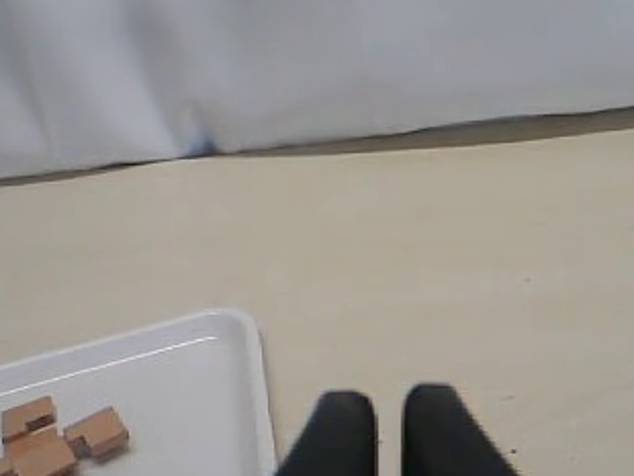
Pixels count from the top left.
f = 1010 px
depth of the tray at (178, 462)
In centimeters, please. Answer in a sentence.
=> Measured from the camera, the tray at (178, 462) is 45.8 centimeters away.
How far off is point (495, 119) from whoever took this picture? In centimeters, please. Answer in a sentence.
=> Point (495, 119) lies at roughly 68.1 centimeters from the camera.
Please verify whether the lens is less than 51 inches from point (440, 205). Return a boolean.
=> true
